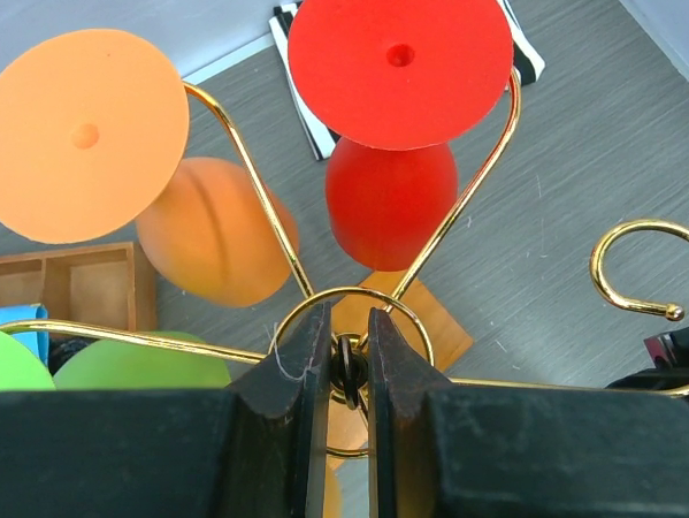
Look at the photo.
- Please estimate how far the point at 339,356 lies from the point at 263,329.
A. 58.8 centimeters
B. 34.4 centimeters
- B. 34.4 centimeters
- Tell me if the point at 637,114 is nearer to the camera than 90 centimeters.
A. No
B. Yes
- B. Yes
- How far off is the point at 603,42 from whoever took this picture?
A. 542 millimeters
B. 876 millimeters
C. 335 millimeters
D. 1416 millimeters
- A. 542 millimeters
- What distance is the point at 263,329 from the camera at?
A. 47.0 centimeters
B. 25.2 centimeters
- A. 47.0 centimeters
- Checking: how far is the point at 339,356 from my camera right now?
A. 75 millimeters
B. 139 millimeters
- B. 139 millimeters
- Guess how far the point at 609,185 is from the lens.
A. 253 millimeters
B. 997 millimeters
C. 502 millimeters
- C. 502 millimeters
